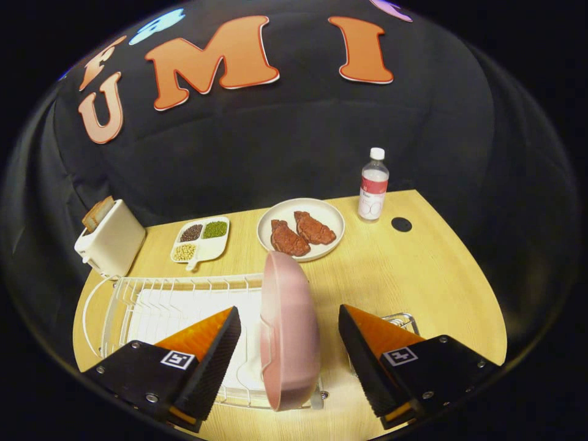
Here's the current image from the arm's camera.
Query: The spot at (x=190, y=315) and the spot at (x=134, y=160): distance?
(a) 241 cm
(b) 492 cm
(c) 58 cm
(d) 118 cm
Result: (c) 58 cm
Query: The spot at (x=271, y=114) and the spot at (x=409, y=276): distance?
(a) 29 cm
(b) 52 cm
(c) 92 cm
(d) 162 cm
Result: (b) 52 cm
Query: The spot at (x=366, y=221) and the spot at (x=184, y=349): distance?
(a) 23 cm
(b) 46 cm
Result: (b) 46 cm
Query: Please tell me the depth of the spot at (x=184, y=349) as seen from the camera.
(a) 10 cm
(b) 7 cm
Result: (b) 7 cm
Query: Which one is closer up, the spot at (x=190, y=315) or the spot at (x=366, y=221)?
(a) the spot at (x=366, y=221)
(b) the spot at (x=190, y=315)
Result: (b) the spot at (x=190, y=315)
